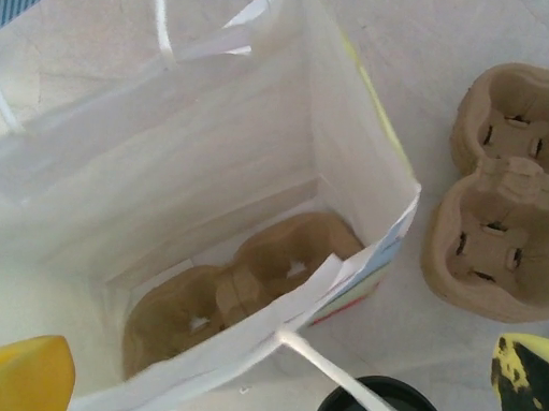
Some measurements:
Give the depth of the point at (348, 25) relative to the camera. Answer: 0.478 m
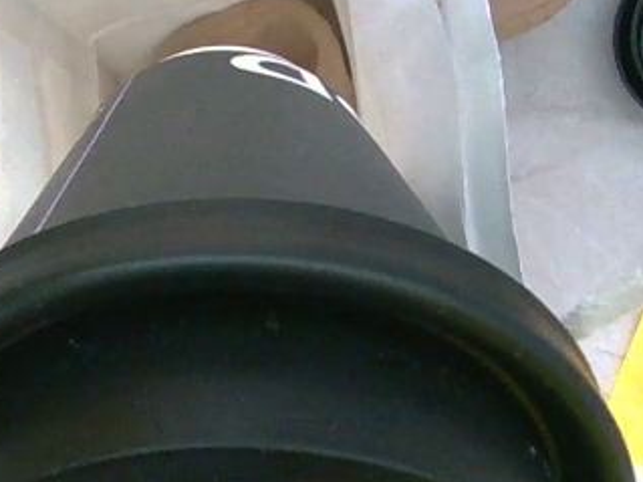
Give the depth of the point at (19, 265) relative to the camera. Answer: 0.068 m
